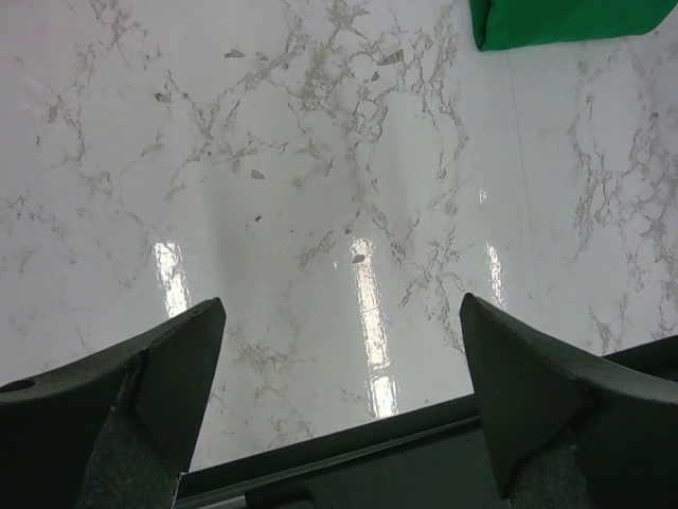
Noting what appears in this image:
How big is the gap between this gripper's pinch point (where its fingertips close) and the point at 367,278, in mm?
196

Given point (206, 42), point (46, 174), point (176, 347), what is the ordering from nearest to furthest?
1. point (176, 347)
2. point (46, 174)
3. point (206, 42)

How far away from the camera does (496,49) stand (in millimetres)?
361

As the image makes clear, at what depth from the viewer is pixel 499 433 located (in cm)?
11.3

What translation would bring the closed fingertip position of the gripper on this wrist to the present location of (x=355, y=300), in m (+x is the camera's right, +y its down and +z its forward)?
(0.010, 0.018, 0.193)

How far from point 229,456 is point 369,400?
0.119 metres

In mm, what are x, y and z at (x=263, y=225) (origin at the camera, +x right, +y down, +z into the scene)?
(-63, -24, 322)

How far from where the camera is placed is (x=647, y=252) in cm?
41.8

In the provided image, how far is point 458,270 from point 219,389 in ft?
0.722

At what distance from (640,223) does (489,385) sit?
39.6 cm

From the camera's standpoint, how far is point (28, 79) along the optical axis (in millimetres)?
278

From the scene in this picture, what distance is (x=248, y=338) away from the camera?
0.322m

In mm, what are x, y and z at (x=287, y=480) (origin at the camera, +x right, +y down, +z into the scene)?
(-47, 183, 336)

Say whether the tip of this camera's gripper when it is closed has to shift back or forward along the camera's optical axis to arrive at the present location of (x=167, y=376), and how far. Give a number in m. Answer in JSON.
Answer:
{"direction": "back", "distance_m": 0.047}

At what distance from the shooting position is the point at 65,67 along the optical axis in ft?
0.930

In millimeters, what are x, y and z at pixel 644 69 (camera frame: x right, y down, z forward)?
(297, -185, 408)

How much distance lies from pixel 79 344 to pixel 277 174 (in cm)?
18.8

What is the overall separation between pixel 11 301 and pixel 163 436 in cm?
25.9

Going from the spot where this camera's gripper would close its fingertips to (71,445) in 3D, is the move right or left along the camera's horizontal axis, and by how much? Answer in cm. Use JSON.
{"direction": "left", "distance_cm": 4.3}

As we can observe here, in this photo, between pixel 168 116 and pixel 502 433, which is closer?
pixel 502 433

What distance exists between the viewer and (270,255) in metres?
0.324

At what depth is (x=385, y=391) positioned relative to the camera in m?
0.353

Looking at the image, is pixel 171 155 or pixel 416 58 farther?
pixel 416 58

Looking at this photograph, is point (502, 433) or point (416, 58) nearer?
point (502, 433)

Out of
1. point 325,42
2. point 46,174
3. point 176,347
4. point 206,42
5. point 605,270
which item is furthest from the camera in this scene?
point 605,270

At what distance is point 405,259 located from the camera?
1.156 feet

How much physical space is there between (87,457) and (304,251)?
0.262 meters
